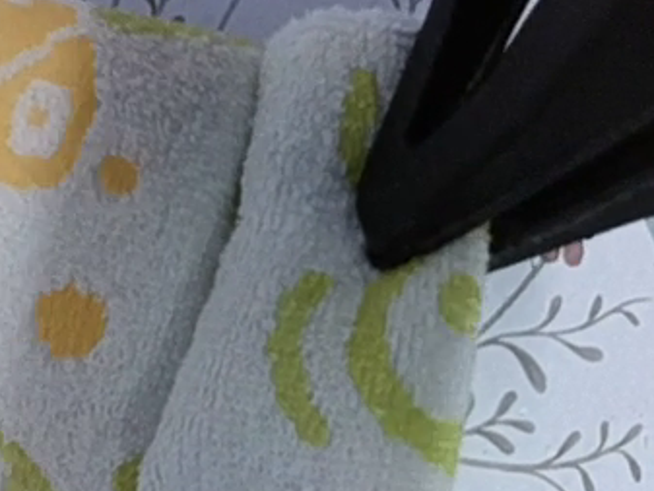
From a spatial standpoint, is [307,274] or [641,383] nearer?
[307,274]

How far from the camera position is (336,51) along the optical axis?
0.096 m

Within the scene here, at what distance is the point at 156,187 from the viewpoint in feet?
0.334

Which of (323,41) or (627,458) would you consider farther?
(627,458)

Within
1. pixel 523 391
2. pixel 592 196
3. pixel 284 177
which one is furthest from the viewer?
pixel 523 391

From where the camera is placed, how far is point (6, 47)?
0.315ft

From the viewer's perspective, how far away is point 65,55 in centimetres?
9.9

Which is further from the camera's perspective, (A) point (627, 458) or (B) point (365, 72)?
(A) point (627, 458)

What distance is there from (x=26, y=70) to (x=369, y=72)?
5.4cm

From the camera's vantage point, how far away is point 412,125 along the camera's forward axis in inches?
3.46

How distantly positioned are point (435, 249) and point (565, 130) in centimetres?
2.8

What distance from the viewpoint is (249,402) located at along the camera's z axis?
0.086 metres

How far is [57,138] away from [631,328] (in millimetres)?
122

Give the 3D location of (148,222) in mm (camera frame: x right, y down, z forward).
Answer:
(-28, -4, 101)

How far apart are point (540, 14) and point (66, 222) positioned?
0.241 ft

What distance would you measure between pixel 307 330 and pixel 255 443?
16 mm

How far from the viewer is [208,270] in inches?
3.99

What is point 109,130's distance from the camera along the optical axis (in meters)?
0.101

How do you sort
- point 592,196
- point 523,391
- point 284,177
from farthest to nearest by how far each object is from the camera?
point 523,391, point 284,177, point 592,196

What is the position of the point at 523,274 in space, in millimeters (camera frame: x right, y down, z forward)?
(41, 6, 134)

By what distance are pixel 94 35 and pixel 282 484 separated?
0.251 ft

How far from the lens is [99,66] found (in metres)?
0.101

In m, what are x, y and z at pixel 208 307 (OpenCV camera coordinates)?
(-0.017, 0.009, 0.095)
